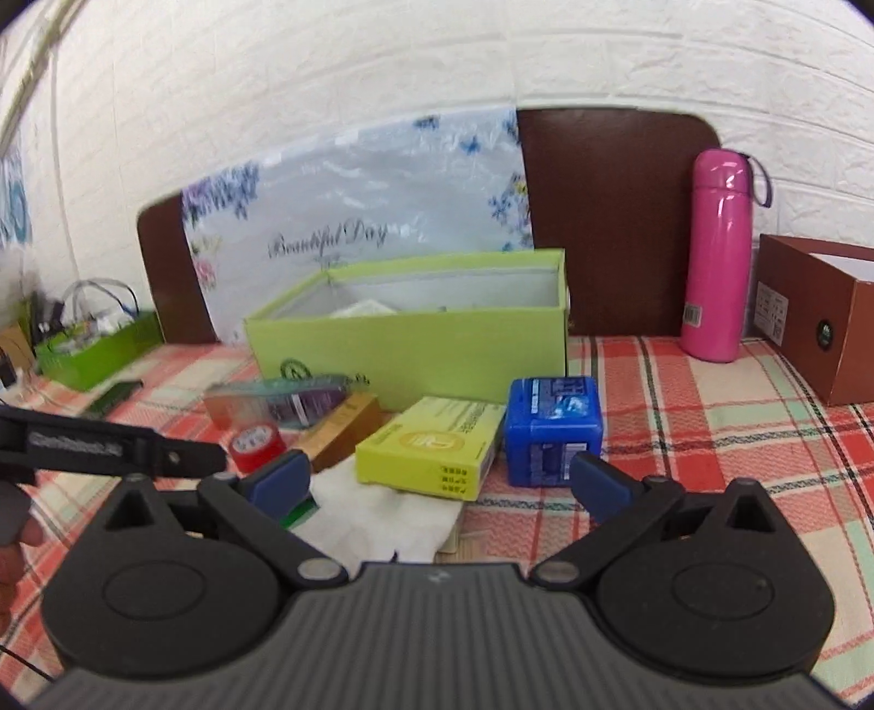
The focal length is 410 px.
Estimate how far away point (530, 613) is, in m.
0.047
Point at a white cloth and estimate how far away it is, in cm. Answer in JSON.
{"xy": [359, 524], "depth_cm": 17.8}
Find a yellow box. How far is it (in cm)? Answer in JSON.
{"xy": [435, 449], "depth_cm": 20.7}
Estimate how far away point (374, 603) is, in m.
0.049
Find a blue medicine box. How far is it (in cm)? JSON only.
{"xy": [553, 420], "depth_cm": 22.3}
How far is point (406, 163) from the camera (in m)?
0.396
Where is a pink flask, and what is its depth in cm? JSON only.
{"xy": [724, 190], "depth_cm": 27.2}
